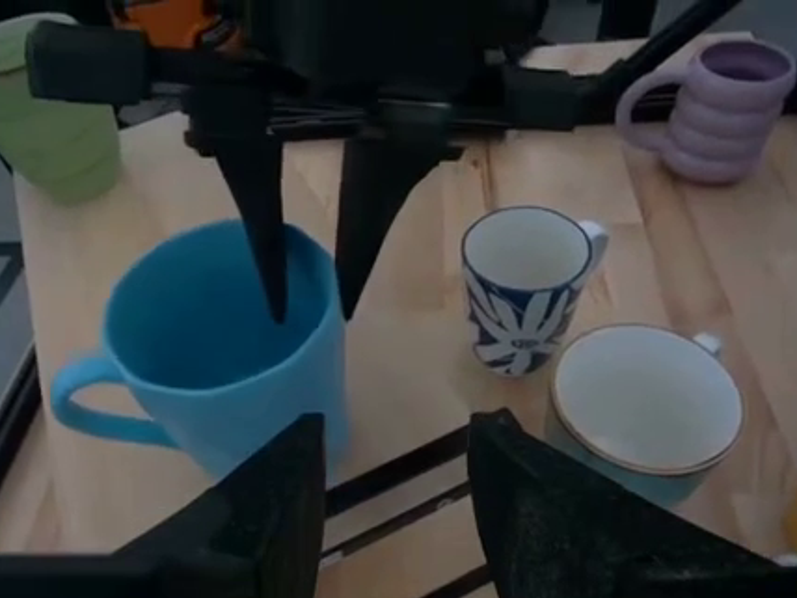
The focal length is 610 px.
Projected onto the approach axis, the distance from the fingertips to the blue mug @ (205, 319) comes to 138 mm.
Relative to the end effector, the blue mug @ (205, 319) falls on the left.
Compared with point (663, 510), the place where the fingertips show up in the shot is higher.
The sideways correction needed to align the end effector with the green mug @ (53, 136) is 210 mm to the left.
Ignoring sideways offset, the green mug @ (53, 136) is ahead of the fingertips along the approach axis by 322 mm.
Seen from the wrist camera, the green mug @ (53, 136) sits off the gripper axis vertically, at 47 mm up.
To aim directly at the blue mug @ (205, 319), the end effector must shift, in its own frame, down.
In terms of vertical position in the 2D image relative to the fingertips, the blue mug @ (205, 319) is further up.
